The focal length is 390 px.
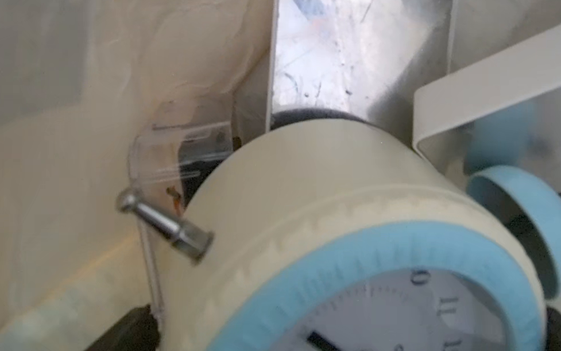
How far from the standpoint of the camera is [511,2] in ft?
0.391

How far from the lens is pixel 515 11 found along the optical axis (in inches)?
4.71

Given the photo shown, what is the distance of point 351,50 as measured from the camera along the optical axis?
0.110 metres

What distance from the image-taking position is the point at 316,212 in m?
0.072

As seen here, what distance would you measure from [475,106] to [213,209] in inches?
2.69

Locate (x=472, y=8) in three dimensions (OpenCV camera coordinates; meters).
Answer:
(0.069, -0.056, 0.124)

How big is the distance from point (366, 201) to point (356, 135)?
0.095 feet

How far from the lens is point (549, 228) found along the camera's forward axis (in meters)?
0.084

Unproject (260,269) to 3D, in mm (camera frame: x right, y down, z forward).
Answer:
(-3, 14, 71)

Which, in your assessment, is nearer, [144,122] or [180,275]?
[180,275]

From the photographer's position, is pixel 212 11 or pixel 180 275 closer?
pixel 180 275

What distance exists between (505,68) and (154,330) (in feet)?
0.353

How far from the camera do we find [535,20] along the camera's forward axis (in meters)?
0.118

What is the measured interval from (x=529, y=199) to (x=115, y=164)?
0.410ft

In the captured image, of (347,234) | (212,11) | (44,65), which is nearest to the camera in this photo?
(347,234)

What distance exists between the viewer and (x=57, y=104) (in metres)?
0.110

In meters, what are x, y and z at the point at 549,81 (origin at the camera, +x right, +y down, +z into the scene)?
(0.062, -0.020, 0.079)

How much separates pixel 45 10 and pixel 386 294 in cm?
9.4

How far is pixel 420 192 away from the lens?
0.072 m

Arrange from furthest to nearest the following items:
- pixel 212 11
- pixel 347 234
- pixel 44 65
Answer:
pixel 212 11 > pixel 44 65 > pixel 347 234

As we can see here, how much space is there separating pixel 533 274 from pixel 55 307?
134 mm

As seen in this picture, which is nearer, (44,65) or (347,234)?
(347,234)

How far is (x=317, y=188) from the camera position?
0.254ft
